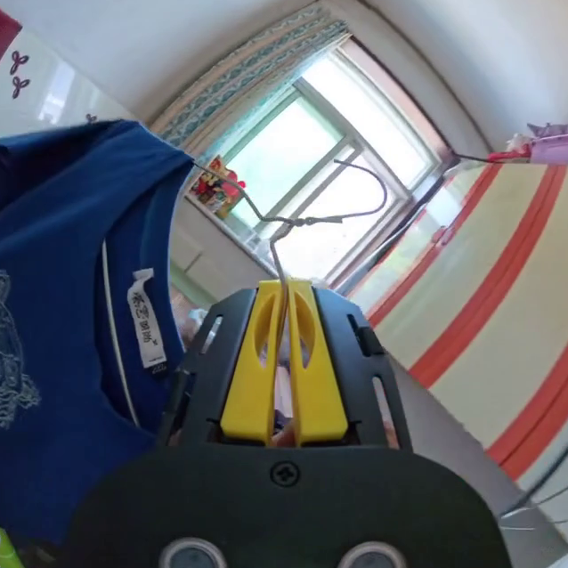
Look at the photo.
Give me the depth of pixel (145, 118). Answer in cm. 202.0 cm.
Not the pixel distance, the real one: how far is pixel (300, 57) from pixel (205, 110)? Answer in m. 1.219 m.
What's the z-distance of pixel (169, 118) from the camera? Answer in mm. 2051 mm.
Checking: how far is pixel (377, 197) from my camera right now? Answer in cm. 291.8 cm.
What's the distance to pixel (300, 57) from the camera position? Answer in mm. 2065 mm.
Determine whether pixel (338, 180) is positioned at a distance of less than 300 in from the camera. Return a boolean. True
